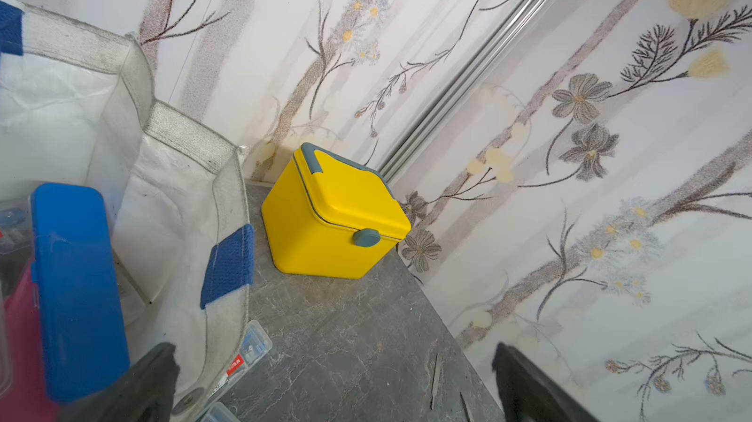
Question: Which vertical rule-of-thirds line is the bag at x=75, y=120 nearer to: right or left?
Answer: left

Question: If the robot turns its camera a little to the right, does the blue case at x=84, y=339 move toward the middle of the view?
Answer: no

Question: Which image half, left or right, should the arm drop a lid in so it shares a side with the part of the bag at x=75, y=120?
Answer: left

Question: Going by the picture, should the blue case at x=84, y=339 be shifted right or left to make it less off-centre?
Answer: right

